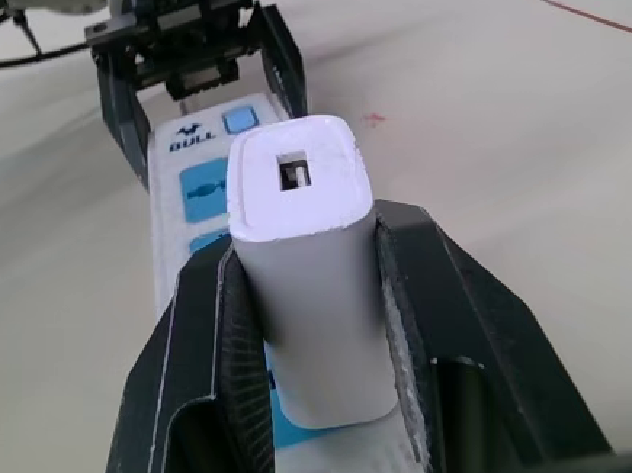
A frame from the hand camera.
[request] i need the depth for the point at (192, 42)
(Unit: cm)
[reply] ~25.2 cm
[request] How far into the scene is the small white rounded charger located at (307, 279), counting from the camera (cm)?
[reply] ~8.6 cm
[request] Tell me the distance from the viewpoint to the point at (403, 279). (Unit: cm)
[reply] ~7.2 cm
[request] Is the distance from the camera to the point at (114, 449) smaller than the distance from the camera to the point at (340, 266)? (Y/N)
[reply] Y
[request] Checking: how far is the small white rounded charger located at (307, 279) from the point at (336, 459) (cm)?
[reply] ~3.9 cm
